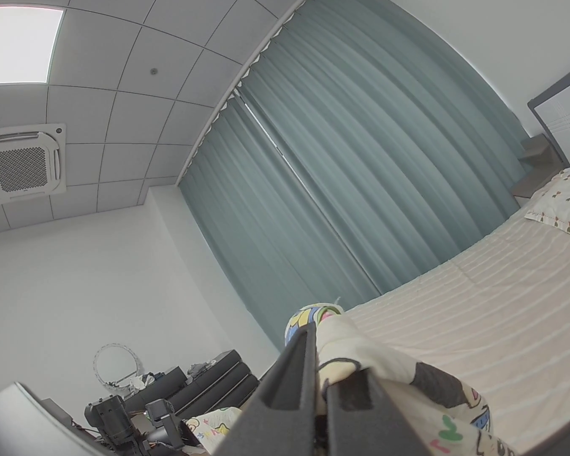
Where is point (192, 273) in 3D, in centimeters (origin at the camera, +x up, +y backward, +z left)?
(-57.0, -264.5, 115.8)

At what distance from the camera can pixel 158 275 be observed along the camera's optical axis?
8.804 ft

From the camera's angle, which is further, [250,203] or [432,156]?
[250,203]

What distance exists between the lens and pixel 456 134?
1.14 m

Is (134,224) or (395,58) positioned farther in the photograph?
(134,224)

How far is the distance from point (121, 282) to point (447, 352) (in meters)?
3.10

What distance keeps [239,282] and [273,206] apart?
3.891 ft

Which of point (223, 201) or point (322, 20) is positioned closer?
point (322, 20)

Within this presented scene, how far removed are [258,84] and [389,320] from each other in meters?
2.34

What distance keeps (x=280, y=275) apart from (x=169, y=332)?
154.4 cm

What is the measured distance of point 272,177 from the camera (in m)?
2.11

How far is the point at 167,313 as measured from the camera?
8.181ft

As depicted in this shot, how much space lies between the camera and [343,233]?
5.929 ft

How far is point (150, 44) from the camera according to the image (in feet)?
4.11

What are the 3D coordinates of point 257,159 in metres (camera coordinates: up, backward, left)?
(0.695, -2.168, 0.287)

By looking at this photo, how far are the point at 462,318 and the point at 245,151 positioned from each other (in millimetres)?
2282

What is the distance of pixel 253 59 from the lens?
6.317ft

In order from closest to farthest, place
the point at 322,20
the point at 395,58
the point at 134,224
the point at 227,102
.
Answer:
1. the point at 395,58
2. the point at 322,20
3. the point at 227,102
4. the point at 134,224

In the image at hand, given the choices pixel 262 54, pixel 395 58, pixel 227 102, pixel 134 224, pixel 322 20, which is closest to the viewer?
pixel 395 58

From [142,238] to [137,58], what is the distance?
7.348 ft

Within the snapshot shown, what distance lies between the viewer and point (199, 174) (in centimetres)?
284.7

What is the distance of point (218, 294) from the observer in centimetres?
270.1

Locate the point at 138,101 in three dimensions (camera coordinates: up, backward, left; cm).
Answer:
(114.2, -166.0, 141.1)
